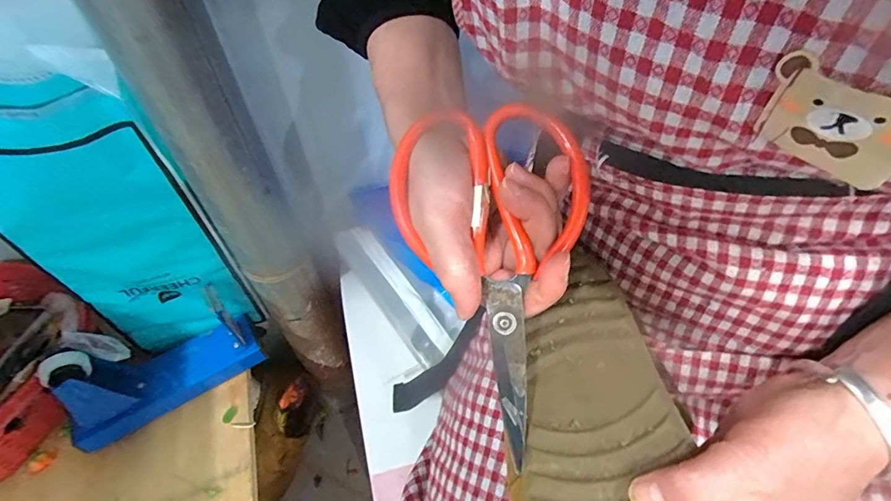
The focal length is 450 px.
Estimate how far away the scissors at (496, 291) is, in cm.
23.0
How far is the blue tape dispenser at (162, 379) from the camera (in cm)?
49.0
